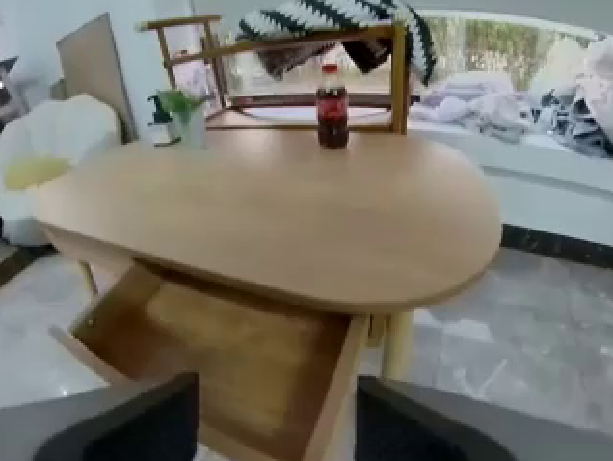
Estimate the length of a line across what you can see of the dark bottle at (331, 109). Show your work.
True span ≈ 16.4 cm
Endpoints: (331, 60), (331, 147)
Span in the image = 147 - 60 = 87 px
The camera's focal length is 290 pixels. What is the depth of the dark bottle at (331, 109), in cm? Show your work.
Depth = focal length · true span / span in the image = 290 · 16.4 / 87 = 54.7 cm
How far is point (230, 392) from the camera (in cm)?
30.9
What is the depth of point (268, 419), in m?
0.28
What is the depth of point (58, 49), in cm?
135.3
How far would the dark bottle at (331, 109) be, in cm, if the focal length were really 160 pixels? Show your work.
Depth = focal length · true span / span in the image = 160 · 16.4 / 87 = 30.2 cm
